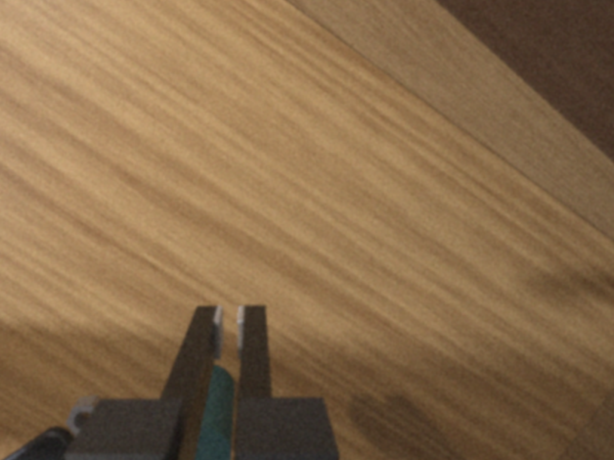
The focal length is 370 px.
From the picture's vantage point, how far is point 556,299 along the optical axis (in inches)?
10.60

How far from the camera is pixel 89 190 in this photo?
0.673ft

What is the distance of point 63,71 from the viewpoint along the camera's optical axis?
0.624ft

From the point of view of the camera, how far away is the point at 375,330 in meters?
0.252

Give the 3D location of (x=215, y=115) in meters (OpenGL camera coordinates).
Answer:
(-0.056, 0.069, -0.211)

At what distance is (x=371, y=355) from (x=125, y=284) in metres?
0.162

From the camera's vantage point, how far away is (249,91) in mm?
212

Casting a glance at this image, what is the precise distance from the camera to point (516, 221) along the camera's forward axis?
25.5cm

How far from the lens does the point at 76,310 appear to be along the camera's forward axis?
21.7cm

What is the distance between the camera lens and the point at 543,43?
1.114 metres

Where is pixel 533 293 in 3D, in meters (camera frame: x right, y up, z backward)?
(0.140, -0.038, -0.266)
